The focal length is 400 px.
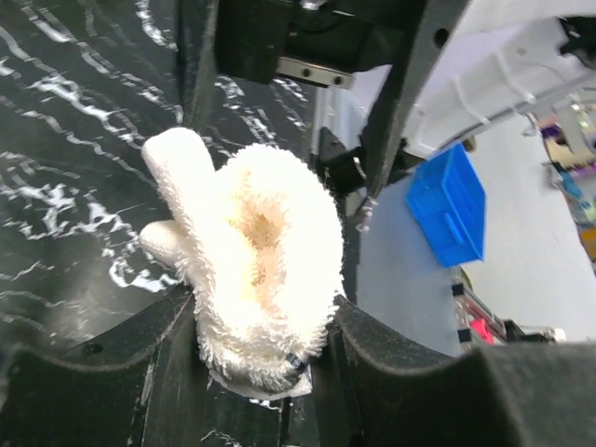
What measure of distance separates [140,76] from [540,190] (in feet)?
9.280

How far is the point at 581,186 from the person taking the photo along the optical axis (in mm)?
2694

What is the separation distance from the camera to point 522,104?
46.8cm

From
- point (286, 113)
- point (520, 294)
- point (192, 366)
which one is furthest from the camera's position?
point (520, 294)

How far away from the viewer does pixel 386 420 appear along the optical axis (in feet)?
0.184

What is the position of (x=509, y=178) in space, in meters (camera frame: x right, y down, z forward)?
(1.420, -0.303, 2.824)

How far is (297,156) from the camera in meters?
0.603

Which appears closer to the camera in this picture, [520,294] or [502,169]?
[520,294]

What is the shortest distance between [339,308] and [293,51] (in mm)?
190

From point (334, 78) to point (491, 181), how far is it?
115.76 inches

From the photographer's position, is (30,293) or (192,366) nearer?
(192,366)

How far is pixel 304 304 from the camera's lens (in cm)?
9.9

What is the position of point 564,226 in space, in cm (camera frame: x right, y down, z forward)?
(156.4, 2.0, 248.3)

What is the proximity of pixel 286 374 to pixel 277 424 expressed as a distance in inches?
13.02

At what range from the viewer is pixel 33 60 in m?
0.320

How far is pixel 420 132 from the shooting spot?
517mm

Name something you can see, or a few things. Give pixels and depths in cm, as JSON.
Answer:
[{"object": "blue bin", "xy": [447, 203], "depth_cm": 85.1}]

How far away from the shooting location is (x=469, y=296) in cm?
96.6
